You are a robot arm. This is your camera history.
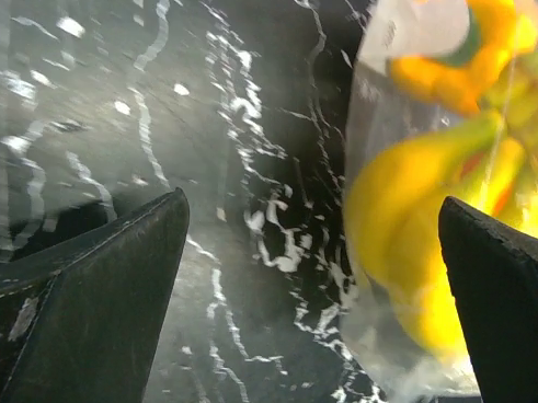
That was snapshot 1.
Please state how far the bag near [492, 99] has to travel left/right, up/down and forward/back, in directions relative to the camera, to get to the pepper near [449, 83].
Left 15 mm, up 8 mm, forward 9 mm
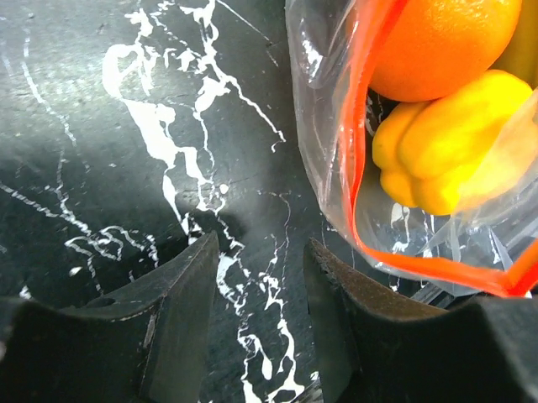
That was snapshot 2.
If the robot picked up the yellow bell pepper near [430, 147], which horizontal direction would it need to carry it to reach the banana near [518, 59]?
Right
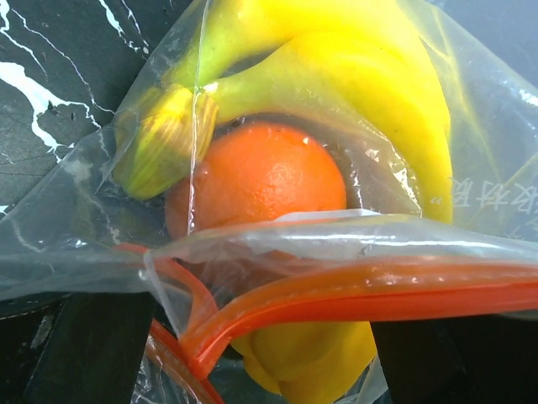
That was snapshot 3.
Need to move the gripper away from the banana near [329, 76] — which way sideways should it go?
Left
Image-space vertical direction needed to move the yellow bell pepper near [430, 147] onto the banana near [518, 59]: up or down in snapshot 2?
Up
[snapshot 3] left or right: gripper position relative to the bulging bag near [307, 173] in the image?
Left
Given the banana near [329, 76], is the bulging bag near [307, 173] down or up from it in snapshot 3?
Down
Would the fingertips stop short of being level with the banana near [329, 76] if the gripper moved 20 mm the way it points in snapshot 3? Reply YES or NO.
YES
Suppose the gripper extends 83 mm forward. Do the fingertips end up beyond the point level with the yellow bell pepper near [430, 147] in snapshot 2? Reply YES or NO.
YES
